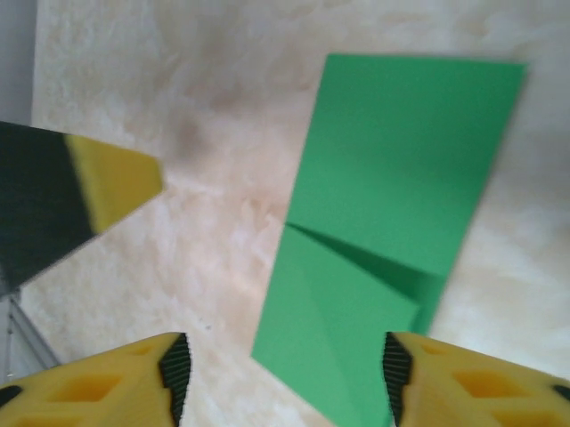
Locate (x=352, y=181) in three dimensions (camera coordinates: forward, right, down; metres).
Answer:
(0.180, 0.034, -0.018)

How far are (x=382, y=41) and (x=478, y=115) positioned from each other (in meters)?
0.060

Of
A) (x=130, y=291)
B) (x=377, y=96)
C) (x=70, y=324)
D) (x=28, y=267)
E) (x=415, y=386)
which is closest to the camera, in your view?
(x=415, y=386)

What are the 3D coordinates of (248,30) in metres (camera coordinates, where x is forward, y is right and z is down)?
(0.225, -0.024, -0.121)

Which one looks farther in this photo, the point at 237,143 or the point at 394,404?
the point at 237,143

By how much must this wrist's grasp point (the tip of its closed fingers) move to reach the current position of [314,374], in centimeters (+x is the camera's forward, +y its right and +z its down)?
(10.5, 1.6, 5.4)

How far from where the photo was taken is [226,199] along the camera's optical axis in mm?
241

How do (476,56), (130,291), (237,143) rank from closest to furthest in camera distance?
(476,56) → (237,143) → (130,291)

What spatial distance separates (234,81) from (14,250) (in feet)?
0.551

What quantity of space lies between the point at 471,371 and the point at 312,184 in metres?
0.137

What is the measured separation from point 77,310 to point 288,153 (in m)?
0.350

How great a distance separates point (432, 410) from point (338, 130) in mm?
145

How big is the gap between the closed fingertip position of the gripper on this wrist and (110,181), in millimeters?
85

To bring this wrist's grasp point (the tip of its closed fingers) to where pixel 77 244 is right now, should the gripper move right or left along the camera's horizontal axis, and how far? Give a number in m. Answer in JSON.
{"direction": "left", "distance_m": 0.072}

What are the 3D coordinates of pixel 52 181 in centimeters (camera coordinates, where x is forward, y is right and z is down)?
(11.4, -7.6, -1.2)

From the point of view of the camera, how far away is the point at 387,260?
0.556 ft

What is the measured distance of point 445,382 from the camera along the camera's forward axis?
0.213ft

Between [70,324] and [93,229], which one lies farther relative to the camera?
[70,324]

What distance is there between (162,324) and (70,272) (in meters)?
0.201

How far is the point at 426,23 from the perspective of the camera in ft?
0.509

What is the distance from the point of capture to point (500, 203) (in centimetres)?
13.9

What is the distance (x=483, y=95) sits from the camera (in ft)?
0.466

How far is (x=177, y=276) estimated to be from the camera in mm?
280

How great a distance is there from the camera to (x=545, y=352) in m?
0.131

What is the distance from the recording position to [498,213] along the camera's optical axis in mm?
140

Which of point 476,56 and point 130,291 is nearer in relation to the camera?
point 476,56

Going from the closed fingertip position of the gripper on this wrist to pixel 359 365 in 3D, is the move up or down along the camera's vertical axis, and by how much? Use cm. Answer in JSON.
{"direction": "down", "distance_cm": 4.1}
